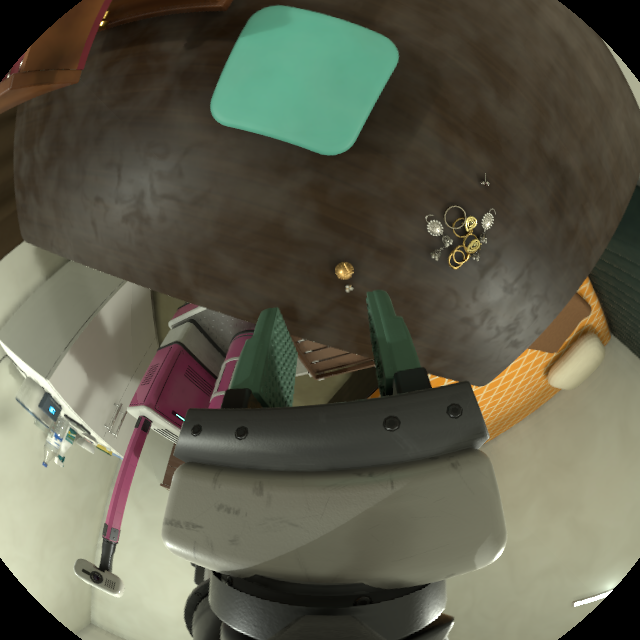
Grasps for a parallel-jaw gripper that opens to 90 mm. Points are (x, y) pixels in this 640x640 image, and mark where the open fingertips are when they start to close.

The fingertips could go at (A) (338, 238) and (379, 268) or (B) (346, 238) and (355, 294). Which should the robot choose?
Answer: B

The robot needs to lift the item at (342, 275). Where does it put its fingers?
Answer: [[336, 293], [353, 244]]

